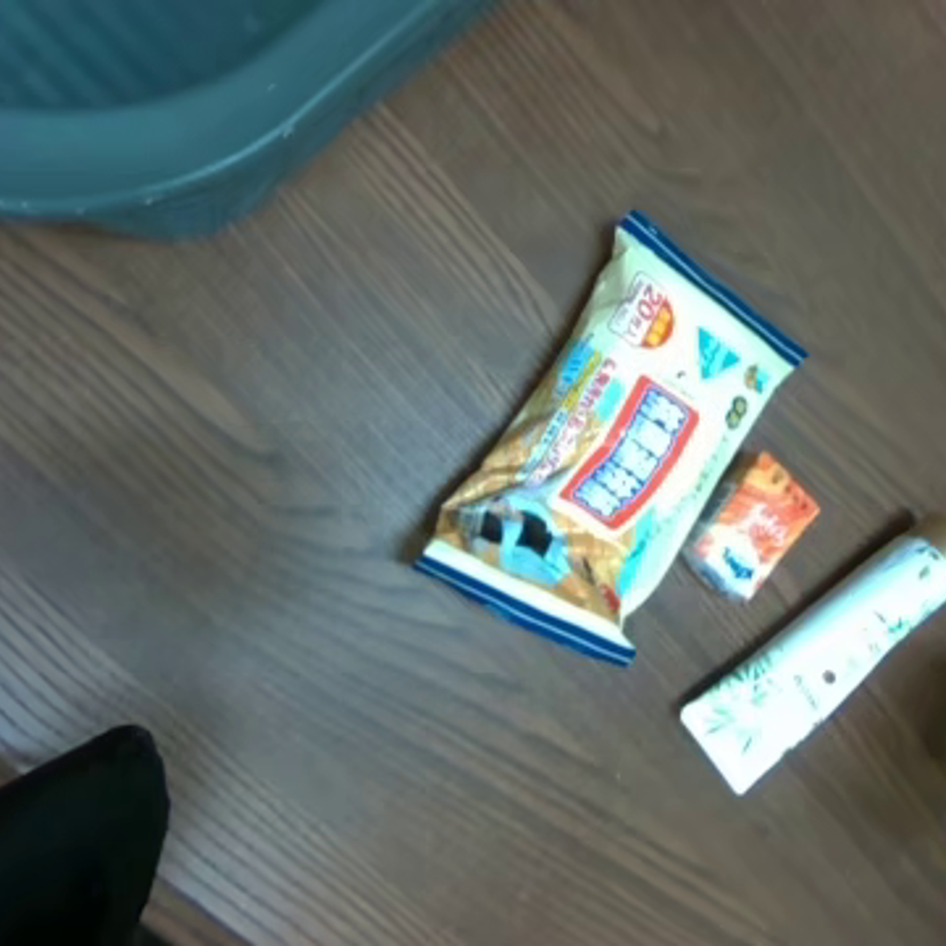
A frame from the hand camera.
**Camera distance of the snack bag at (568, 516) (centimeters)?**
About 46.2 cm.

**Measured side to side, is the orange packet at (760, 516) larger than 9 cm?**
No.

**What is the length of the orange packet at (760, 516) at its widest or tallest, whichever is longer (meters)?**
About 0.079 m.

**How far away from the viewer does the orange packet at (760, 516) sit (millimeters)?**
About 497 mm.

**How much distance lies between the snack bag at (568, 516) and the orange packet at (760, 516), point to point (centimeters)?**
About 11.6 cm.

